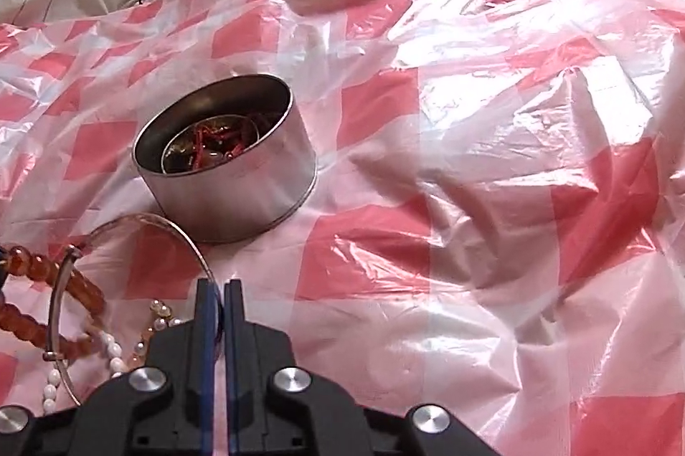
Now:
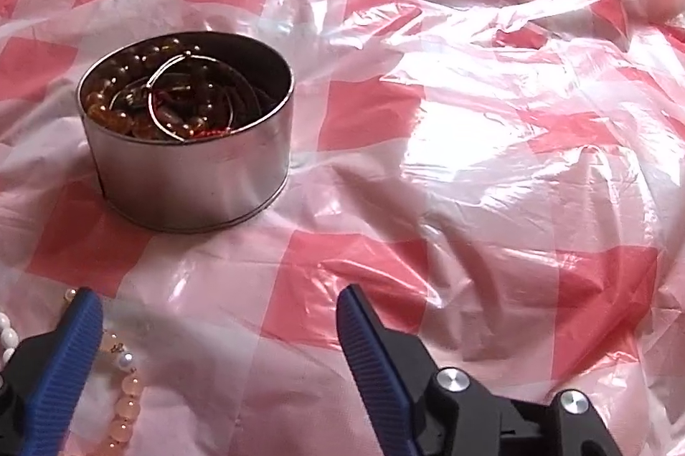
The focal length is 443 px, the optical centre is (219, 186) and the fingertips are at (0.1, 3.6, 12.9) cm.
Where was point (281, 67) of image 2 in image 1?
[282, 89]
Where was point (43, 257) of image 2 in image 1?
[134, 285]
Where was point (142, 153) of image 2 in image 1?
[185, 184]
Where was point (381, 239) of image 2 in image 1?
[389, 204]
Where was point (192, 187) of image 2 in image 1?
[233, 202]
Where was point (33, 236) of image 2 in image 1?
[124, 271]
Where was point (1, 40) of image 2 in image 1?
[73, 130]
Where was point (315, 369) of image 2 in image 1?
[338, 317]
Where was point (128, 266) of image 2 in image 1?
[195, 274]
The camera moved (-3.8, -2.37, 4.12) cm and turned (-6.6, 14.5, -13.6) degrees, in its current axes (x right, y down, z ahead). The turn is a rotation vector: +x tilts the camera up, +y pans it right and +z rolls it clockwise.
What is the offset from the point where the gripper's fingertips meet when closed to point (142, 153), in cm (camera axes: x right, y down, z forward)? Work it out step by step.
In image 1: (185, 184)
Lens distortion: small
Corrected for the turn = (185, 184) rotated by (6.6, -14.5, 13.6) degrees = (75, 109)
Shift in x = 75 - 142 = -67 px
Pixels from centre = 75 - 219 = -144 px
Depth = (focal length * move right - pixels from centre * move ahead) / shift = (443 * (-3.8) - (-144) * 4.12) / (-67) = (-1683.4 - (-593.28)) / (-67) = -1090.12 / (-67) = 16.3 cm
Right of the camera = (x - centre x) * depth / focal length = (142 - 219) * 16.3 / 443 = -2.8 cm
Down from the camera = (y - centre y) * depth / focal length = (153 - 186) * 16.3 / 443 = -1.2 cm
Offset = (right, down, depth) - fingertips = (-2.8, -1.2, 16.3) - (0.1, 3.6, 12.9) = (-2.9, -4.8, 3.4) cm
Between the fingers? no
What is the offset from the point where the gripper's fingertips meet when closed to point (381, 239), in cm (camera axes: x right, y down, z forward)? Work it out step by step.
In image 1: (389, 204)
Lens distortion: small
Corrected for the turn = (389, 204) rotated by (6.6, -14.5, 13.6) degrees = (268, 178)
Shift in x = 268 - 381 = -113 px
Pixels from centre = 268 - 219 = 49 px
Depth = (focal length * move right - pixels from centre * move ahead) / shift = (443 * (-3.8) - 49 * 4.12) / (-113) = (-1683.4 - 201.88) / (-113) = -1885.28 / (-113) = 16.7 cm
Right of the camera: about 6.4 cm
Down from the camera: about 2.1 cm
Offset = (right, down, depth) - fingertips = (6.4, 2.1, 16.7) - (0.1, 3.6, 12.9) = (6.3, -1.5, 3.8) cm
Between the fingers? no
